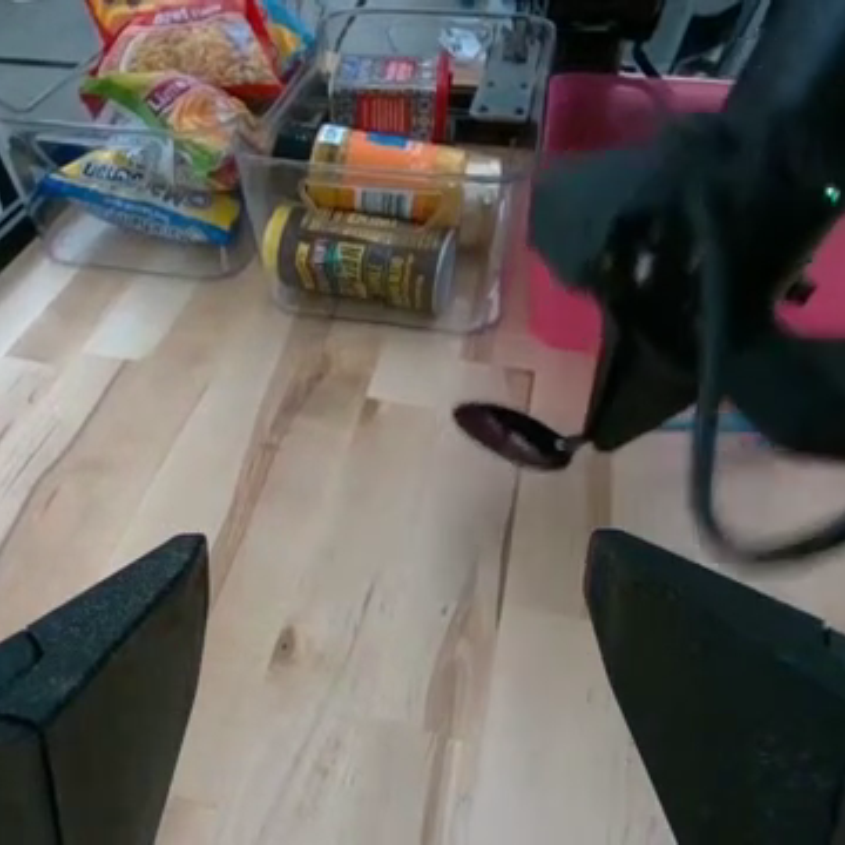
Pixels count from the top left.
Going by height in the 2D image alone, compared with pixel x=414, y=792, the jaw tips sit higher.
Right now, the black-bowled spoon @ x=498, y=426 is 27.1 centimetres from the gripper tips.
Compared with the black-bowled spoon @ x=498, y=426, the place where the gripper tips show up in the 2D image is lower.
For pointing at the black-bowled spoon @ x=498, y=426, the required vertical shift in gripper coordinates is down.
